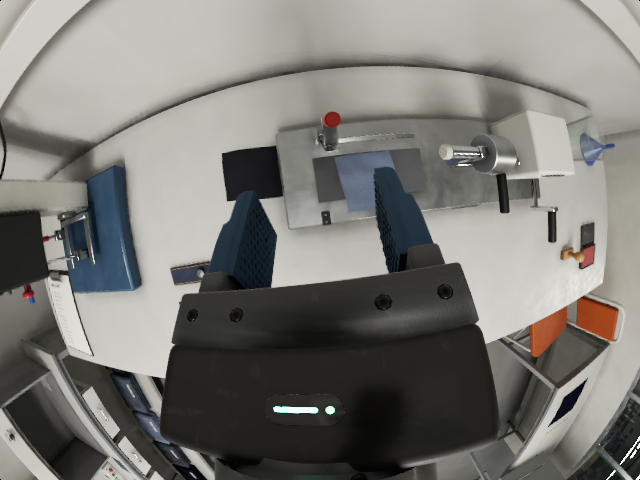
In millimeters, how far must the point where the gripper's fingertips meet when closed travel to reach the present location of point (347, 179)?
290

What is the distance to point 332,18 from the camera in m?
0.269

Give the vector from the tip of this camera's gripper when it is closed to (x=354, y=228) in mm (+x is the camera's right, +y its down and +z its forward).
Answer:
(65, -3, 318)

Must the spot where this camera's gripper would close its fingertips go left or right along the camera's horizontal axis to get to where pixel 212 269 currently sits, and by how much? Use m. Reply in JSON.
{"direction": "left", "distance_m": 0.043}

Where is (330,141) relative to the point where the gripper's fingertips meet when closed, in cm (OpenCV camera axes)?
(1.2, -9.1, 12.2)

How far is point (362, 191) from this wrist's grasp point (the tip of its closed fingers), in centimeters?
29.5

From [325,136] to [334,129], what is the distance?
0.042 ft

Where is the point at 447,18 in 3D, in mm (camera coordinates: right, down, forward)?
(218, -379, 244)

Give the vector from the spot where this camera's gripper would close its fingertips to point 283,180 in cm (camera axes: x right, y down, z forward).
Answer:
(-6.4, -8.5, 27.8)

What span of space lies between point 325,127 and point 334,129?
1.0 centimetres

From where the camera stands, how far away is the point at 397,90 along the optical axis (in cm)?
41.0

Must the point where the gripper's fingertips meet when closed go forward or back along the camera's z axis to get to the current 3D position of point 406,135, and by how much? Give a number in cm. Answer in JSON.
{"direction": "forward", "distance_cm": 20.3}

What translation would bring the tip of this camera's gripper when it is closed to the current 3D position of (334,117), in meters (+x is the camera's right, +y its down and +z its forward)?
(0.013, -0.091, 0.066)

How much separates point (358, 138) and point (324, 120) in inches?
6.03

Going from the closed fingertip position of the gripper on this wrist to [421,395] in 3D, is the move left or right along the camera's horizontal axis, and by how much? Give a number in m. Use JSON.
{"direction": "right", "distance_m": 0.023}

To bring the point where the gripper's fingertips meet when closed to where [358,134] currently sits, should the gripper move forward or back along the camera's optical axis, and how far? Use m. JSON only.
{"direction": "forward", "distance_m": 0.266}

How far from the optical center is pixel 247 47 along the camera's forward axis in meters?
0.314

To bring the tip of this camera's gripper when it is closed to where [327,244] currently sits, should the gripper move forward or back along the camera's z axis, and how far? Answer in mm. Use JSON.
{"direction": "forward", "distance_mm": 322}

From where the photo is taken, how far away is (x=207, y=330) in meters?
0.066

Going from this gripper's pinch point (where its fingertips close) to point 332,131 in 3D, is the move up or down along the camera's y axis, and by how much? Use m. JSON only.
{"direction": "up", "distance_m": 0.101}
